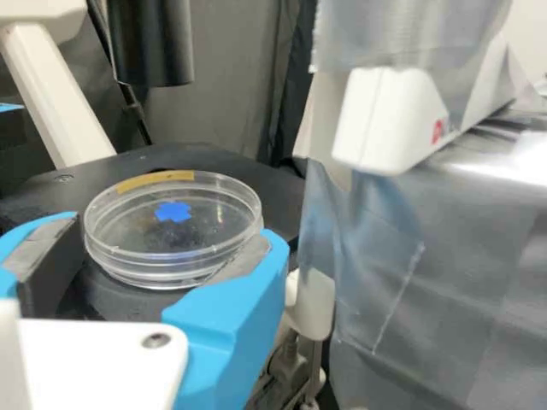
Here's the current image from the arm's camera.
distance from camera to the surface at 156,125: 88.8 centimetres
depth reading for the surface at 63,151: 30.6 centimetres
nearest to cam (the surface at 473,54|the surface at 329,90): The surface at 473,54
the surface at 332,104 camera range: 12.6 centimetres
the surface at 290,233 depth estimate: 22.1 centimetres
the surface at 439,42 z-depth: 8.4 centimetres
